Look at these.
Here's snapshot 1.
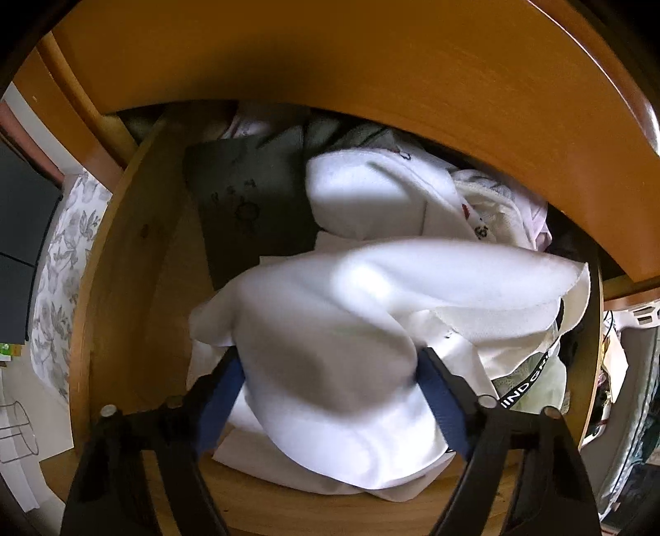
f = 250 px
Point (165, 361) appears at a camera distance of 154 millimetres.
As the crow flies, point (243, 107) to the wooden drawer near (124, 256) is 147 millimetres.
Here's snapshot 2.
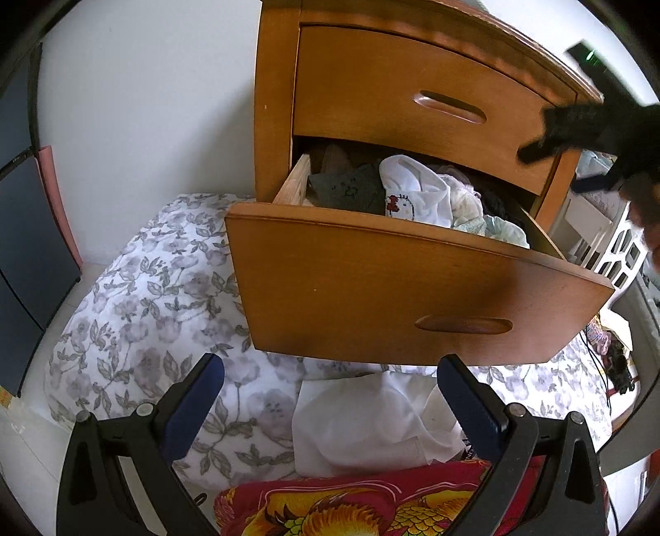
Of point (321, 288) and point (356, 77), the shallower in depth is point (321, 288).
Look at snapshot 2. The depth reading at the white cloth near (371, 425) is 228 millimetres.
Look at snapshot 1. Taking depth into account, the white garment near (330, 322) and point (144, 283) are 140 millimetres apart.
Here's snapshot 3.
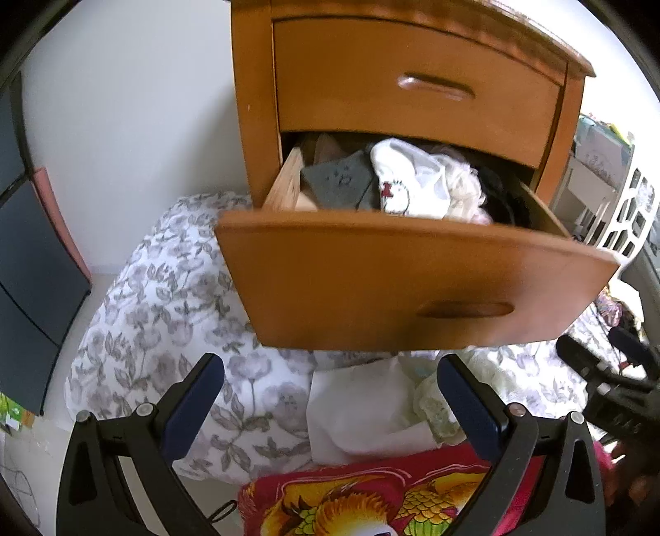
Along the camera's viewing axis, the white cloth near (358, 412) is 245 millimetres out.
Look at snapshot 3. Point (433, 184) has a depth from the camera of 273 millimetres.
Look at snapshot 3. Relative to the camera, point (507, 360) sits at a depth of 341 millimetres.
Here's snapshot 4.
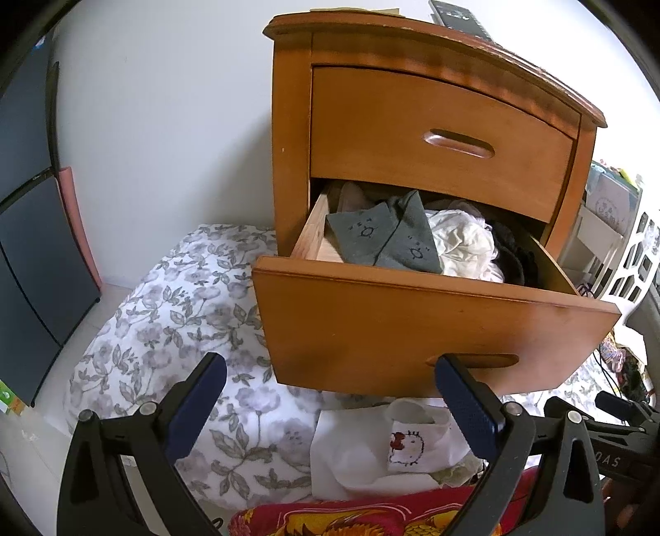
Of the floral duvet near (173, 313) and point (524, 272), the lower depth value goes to point (524, 272).
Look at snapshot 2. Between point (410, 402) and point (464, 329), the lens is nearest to point (464, 329).
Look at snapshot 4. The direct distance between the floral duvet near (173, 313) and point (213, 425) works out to 270 millimetres.
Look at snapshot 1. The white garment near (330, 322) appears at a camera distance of 92 millimetres.
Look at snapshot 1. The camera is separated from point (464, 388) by 72 millimetres.
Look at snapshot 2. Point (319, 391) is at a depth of 322 millimetres.
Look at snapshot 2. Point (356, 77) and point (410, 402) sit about 396 millimetres from each other.
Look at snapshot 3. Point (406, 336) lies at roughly 216 millimetres from the camera.
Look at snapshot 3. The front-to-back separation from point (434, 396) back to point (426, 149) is 99 millimetres.
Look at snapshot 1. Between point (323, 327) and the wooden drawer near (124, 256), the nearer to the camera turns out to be point (323, 327).
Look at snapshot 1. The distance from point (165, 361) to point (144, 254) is 80 millimetres.
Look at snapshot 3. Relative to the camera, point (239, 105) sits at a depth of 228 millimetres.
